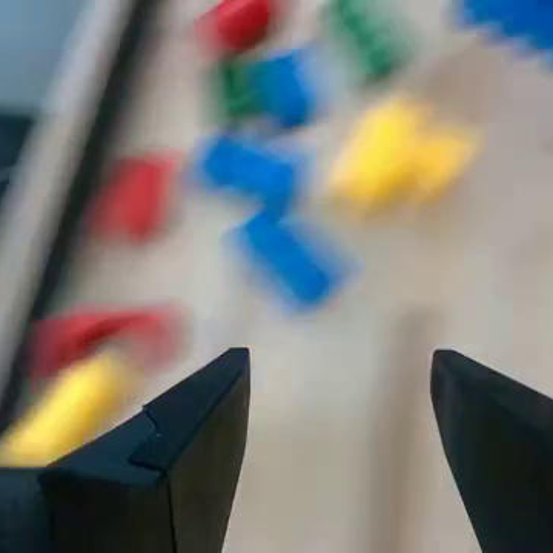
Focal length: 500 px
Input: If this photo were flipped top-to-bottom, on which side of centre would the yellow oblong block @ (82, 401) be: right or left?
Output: Left
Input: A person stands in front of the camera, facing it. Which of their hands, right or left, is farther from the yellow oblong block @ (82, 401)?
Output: Left
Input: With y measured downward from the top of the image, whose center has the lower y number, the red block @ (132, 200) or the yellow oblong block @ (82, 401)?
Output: The red block
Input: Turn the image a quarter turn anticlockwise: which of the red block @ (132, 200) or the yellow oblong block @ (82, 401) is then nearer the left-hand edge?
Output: The red block
